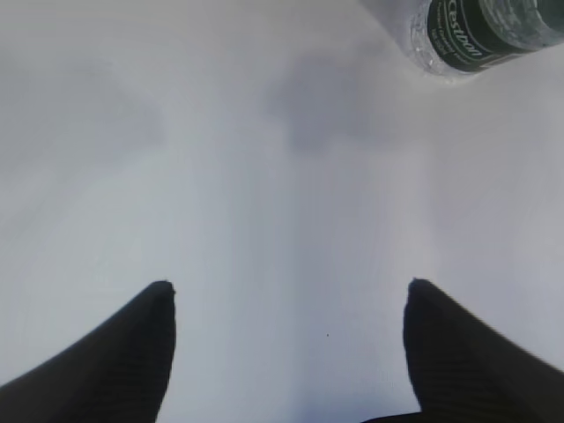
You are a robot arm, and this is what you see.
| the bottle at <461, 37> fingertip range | 18.5 cm |
